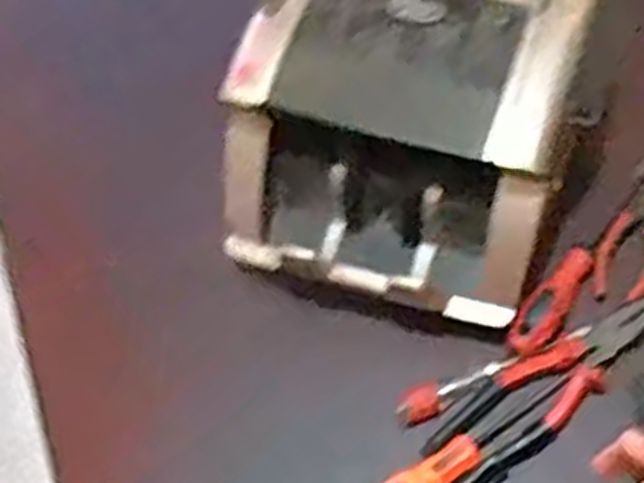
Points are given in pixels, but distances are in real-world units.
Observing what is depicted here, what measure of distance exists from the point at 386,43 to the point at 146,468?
13.67 inches

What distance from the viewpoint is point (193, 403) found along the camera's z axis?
29.12 inches

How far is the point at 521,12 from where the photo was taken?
0.70 meters

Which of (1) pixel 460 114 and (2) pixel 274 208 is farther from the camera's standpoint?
(2) pixel 274 208

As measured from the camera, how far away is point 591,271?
75.7cm

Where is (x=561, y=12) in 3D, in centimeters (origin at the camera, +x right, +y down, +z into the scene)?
(16.6, -15.9, 68.3)

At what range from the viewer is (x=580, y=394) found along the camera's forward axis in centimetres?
71.0

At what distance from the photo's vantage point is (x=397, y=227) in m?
0.76

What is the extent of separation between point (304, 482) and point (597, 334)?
244 mm

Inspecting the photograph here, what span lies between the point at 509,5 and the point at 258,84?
185mm

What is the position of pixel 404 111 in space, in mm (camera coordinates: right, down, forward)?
(57, -89, 684)

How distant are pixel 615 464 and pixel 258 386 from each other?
28.6 centimetres

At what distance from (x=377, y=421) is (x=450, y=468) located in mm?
67

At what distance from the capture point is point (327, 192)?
76.0 cm

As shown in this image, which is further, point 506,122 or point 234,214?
point 234,214

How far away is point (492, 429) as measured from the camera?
0.71m

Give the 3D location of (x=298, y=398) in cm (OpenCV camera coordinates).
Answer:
(-1.7, 11.7, 74.1)

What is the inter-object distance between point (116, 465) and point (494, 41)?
1.322 ft

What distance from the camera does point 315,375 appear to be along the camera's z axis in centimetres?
74.7

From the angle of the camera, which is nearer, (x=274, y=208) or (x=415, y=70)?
(x=415, y=70)

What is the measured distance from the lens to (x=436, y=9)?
0.70m
